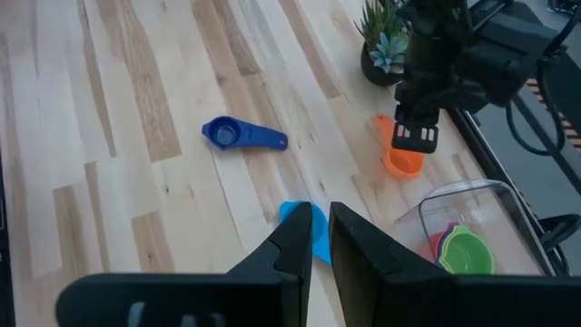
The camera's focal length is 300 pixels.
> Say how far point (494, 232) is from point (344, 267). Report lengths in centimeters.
52.4 cm
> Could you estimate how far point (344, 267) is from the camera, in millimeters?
It's about 89 mm away.
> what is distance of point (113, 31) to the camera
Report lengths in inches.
It's roughly 20.5 in from the lens.
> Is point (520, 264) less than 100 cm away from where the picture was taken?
Yes.
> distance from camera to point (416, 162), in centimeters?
About 48.8 cm from the camera.
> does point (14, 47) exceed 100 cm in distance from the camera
No.
